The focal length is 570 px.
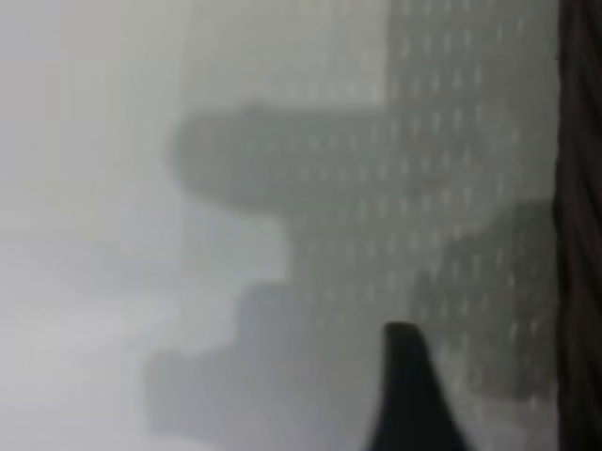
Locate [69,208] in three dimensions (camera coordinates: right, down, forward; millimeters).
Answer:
(-79, -8, 192)

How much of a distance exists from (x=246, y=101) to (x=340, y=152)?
35 millimetres

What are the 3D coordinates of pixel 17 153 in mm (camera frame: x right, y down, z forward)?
(-95, -26, 192)

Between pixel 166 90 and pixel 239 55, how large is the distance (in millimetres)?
27

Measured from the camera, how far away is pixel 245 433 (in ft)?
0.638

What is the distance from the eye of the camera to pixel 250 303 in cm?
19.3

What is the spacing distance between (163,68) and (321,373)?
11.4cm

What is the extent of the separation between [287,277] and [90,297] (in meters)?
0.066

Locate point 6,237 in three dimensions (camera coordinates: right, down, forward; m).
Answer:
(-0.100, 0.002, 0.193)

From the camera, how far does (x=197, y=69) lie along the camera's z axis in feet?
0.624

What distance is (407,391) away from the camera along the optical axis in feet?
0.316

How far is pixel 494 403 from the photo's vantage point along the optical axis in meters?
0.189

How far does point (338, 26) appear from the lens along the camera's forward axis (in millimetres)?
189

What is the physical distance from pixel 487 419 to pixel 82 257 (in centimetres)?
14.4

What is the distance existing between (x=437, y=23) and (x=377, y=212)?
65 millimetres

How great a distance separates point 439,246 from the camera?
0.615ft

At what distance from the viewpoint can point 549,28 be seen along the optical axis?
18.8 cm

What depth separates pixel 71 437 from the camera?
0.195 m
